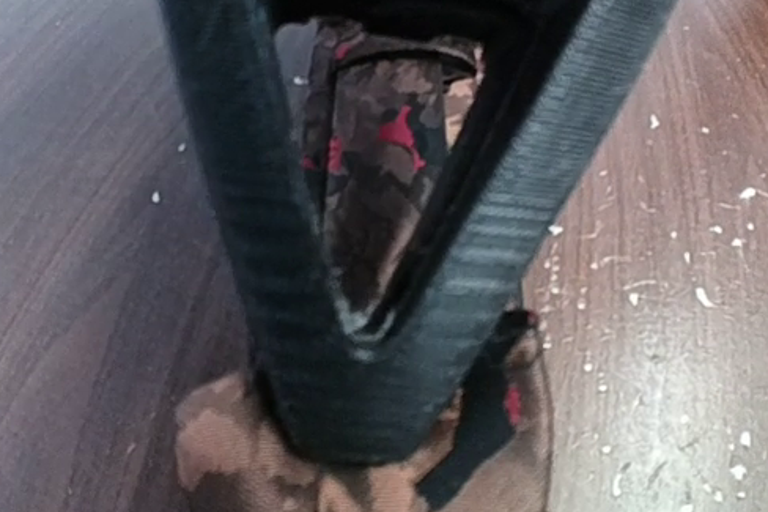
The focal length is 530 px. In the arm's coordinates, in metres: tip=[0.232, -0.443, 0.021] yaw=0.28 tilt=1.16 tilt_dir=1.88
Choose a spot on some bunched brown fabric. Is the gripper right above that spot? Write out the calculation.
Bunched brown fabric: pixel (336, 498)
Going straight down, the gripper lands at: (385, 467)
Offset right in the picture ~ -0.003 m
Offset up in the picture ~ -0.012 m
Picture right, in the arm's axes = (cos(yaw), sin(yaw)) = (cos(0.28), sin(0.28)) = (0.961, 0.276)
Picture up, in the arm's axes = (-sin(yaw), cos(yaw)) = (-0.276, 0.961)
Move = offset right * picture right + offset up * picture up = -0.003 * (0.961, 0.276) + (-0.012) * (-0.276, 0.961) = (0.000, -0.012) m
Target = tip + move = (0.232, -0.443) + (0.000, -0.012) = (0.232, -0.455) m
Distance to move = sqrt(0.000**2 + (-0.012)**2) = 0.012 m
Lined up (within 0.02 m)? 0.012 < 0.02, so yes
